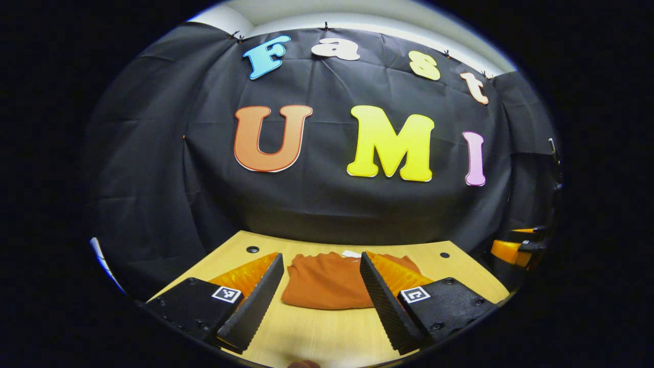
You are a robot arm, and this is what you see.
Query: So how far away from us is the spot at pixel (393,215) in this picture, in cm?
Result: Approximately 58 centimeters.
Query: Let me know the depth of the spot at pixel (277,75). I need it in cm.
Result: Approximately 52 centimeters.
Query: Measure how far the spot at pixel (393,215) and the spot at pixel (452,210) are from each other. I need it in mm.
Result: Approximately 329 millimeters.
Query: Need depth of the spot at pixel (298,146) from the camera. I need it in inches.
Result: Approximately 22 inches.
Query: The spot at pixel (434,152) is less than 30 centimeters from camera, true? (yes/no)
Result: No.
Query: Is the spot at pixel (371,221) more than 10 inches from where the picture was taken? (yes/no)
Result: Yes.
